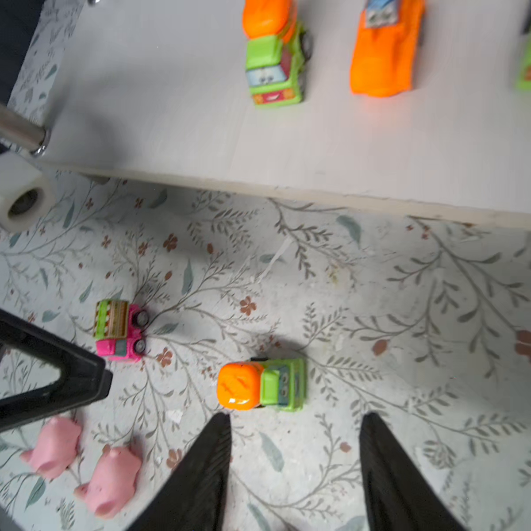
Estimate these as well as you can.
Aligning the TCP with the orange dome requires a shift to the left.
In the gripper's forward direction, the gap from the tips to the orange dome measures 0.066 m.
